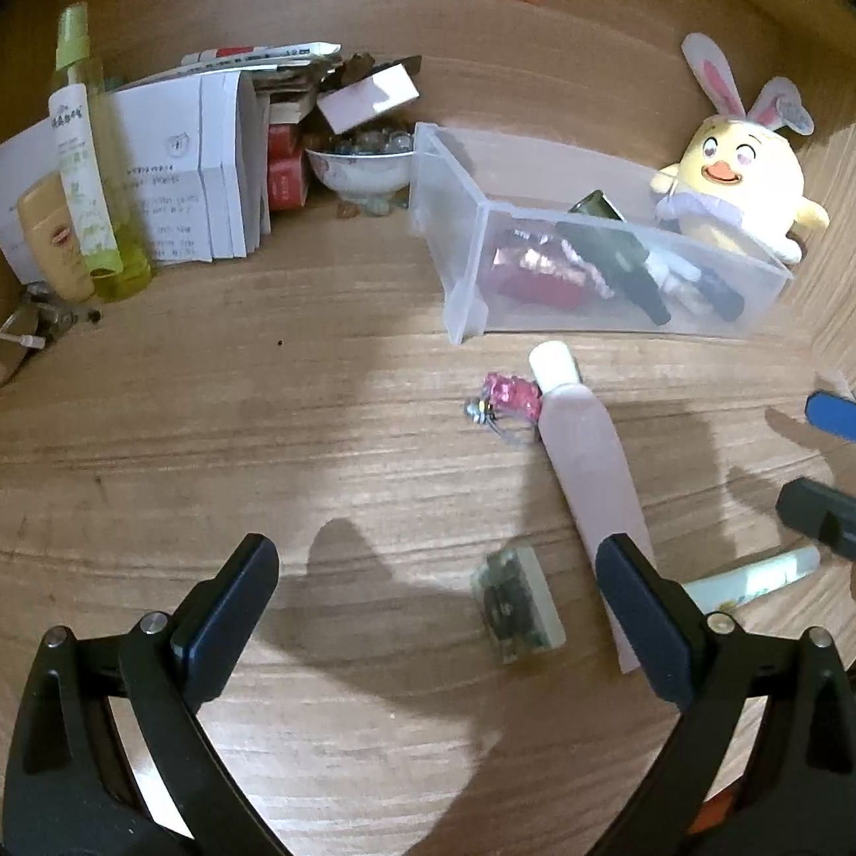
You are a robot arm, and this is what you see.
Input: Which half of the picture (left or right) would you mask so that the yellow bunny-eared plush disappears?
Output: right
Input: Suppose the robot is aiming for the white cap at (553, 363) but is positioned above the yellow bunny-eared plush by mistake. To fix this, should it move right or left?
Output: left
